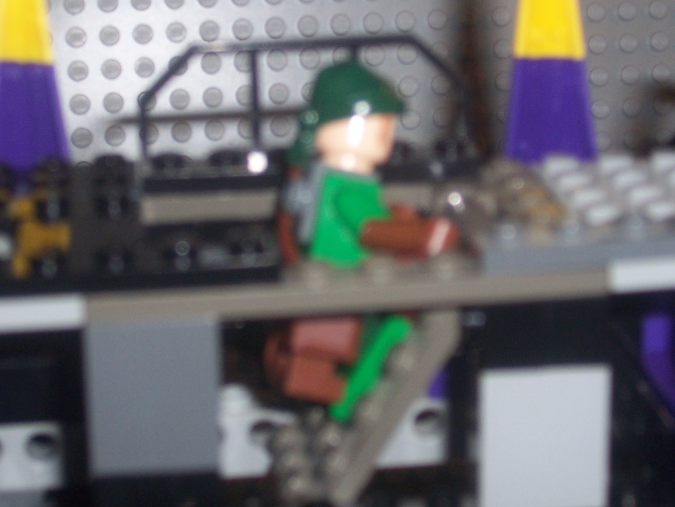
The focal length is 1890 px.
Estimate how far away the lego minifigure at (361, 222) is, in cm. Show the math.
Opposite edges: (392, 87), (334, 420)
True span ≈ 4.4 cm
Span in pixels = sqrt((392 - 334)^2 + (420 - 87)^2) = 338 px
Distance from the camera = focal length * true span / span in pixels = 1890 * 4.4 / 338 = 24.6 cm
